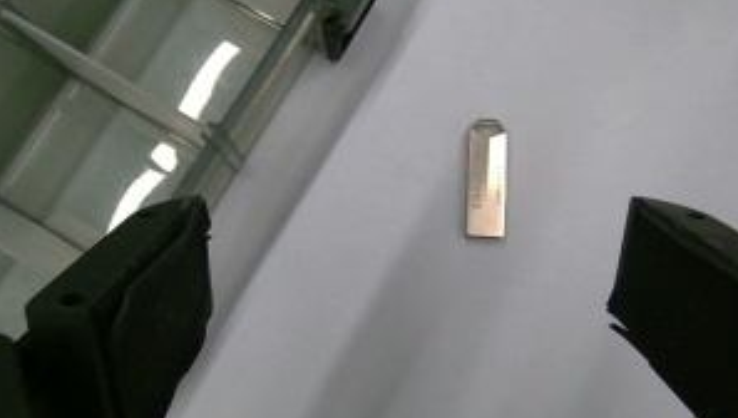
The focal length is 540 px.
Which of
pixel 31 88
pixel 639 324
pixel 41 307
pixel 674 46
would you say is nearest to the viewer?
pixel 41 307

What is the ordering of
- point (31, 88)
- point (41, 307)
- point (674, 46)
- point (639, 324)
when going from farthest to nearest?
point (674, 46) → point (31, 88) → point (639, 324) → point (41, 307)

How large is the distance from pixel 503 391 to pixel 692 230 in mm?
102

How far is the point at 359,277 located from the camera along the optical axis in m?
0.172

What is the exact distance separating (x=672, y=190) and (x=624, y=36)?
56 millimetres

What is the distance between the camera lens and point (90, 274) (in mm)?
71

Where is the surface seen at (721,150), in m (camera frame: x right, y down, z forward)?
(0.121, -0.020, 0.182)

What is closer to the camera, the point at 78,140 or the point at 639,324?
the point at 639,324

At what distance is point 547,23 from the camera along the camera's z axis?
187mm

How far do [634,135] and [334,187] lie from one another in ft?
0.339

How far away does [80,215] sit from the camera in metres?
0.172

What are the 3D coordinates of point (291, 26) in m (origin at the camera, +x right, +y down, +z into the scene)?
(-0.020, -0.047, 0.143)

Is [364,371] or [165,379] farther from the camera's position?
[364,371]

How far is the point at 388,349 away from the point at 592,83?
113 mm

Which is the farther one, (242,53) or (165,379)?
(242,53)

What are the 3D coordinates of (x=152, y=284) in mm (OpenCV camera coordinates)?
(-31, 11, 76)

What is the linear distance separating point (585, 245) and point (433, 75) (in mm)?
75

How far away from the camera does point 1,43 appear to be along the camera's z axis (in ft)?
0.474

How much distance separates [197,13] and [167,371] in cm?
13.9

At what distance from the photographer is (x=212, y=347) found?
0.167m

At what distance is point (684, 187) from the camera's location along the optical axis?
0.179 meters

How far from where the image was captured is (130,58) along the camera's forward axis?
181 mm

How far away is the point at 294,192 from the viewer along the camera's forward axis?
175 mm
